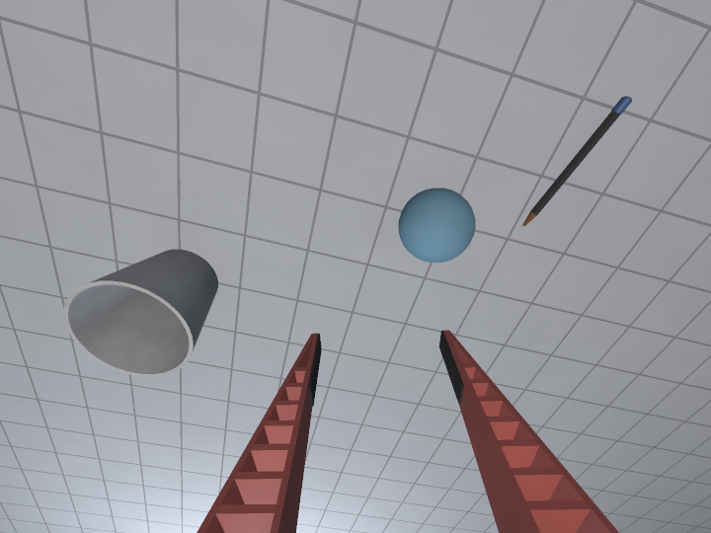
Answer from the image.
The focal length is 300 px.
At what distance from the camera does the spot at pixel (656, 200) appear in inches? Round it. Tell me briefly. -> Roughly 10 inches.
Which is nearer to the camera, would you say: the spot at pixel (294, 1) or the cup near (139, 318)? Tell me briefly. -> The spot at pixel (294, 1), it seems.
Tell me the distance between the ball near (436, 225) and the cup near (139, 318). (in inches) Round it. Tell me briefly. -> Roughly 10 inches in a straight line.
